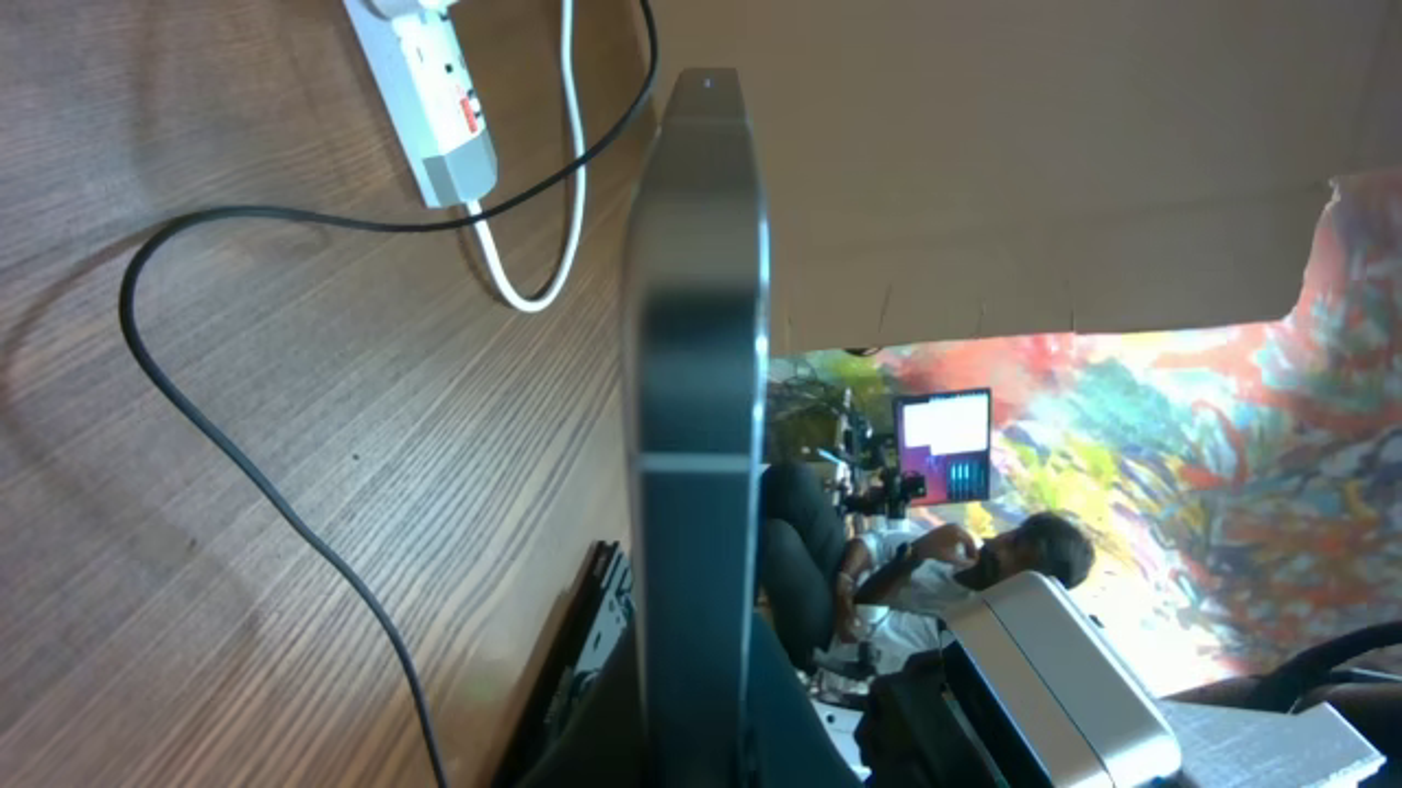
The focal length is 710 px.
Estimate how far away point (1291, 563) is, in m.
2.52
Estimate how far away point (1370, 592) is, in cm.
250.4
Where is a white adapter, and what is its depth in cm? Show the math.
Location: (417, 66)
Opposite edges: (389, 107), (472, 85)
Size in pixels = √((472 - 389)² + (107 - 85)²) = 86 px
Physical size ≈ 4.9 cm
Depth = focal length · physical size / size in pixels = 710 · 4.9 / 86 = 40.5 cm
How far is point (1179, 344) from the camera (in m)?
2.29
